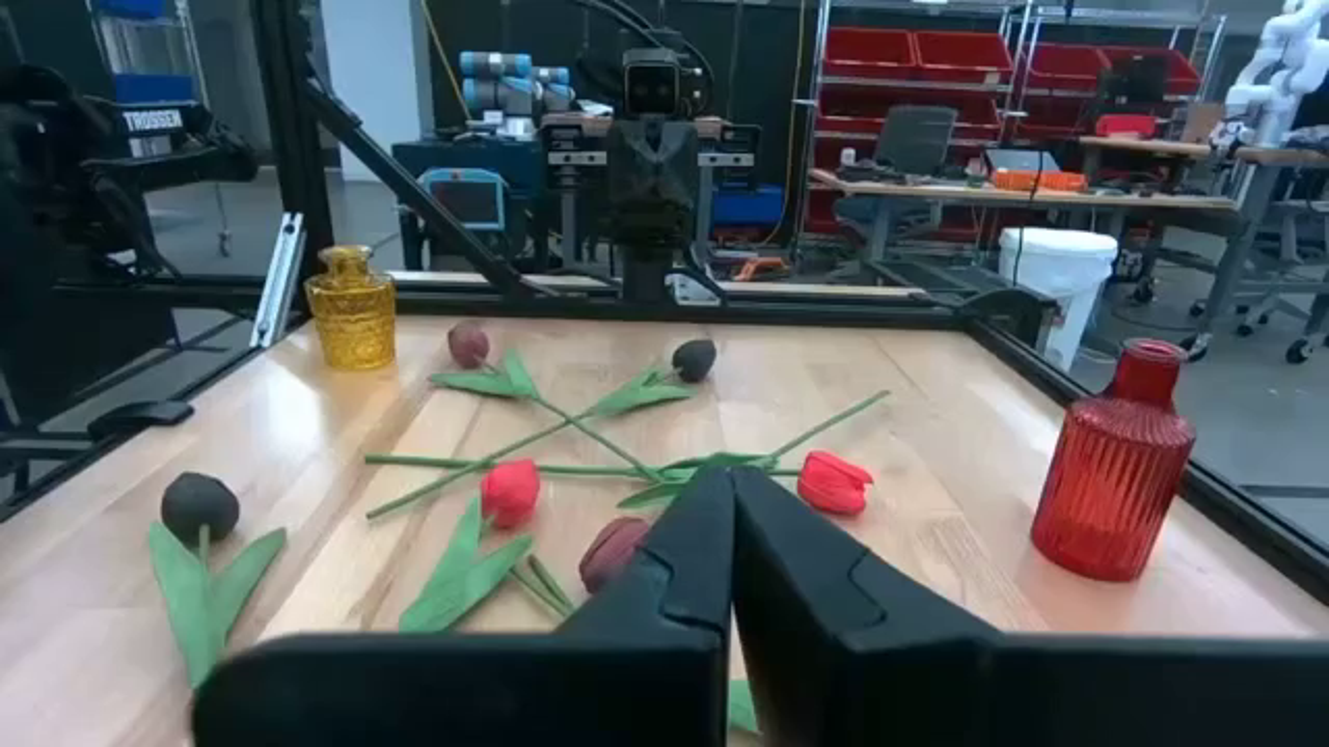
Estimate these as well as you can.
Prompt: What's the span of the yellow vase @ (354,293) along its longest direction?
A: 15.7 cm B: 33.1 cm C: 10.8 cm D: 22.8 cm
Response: C

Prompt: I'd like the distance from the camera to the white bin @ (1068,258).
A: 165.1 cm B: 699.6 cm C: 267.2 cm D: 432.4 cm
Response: C

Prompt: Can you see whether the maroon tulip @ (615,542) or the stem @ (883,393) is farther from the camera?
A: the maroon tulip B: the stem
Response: B

